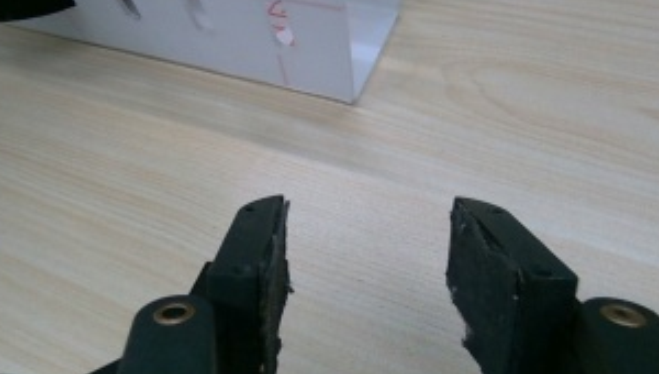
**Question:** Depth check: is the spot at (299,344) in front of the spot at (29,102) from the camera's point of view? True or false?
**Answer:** true

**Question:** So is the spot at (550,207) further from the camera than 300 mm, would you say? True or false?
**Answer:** false

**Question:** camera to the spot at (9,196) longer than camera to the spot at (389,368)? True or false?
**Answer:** true

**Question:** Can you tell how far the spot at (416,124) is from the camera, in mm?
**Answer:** 207 mm

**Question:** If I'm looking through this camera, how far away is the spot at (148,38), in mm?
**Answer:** 230 mm

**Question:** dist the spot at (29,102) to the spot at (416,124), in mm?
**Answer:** 192 mm

